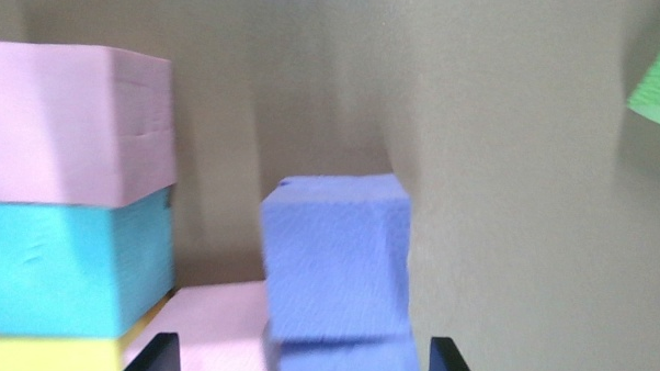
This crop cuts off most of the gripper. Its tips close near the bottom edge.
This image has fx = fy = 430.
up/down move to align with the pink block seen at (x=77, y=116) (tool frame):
93 millimetres up
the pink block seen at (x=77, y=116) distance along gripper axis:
7 millimetres
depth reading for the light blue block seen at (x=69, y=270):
175 millimetres
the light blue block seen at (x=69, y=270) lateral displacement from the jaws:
99 millimetres to the left
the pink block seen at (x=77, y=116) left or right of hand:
left
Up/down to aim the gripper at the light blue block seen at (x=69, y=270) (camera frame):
up
